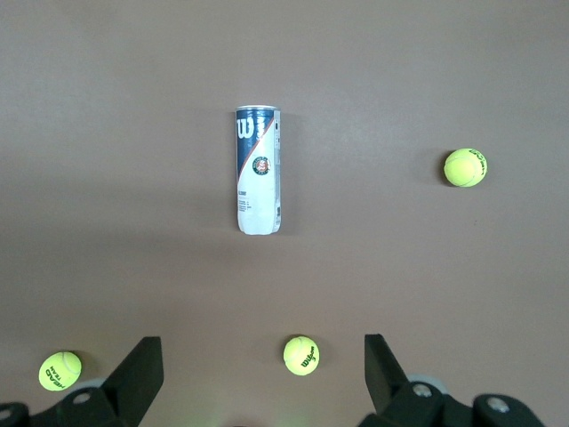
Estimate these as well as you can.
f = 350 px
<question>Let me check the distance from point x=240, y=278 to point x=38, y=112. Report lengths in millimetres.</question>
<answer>468 millimetres.</answer>
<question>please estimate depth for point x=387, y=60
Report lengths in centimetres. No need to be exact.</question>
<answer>60 centimetres.</answer>
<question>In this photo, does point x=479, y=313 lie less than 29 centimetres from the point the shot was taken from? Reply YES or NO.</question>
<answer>NO.</answer>
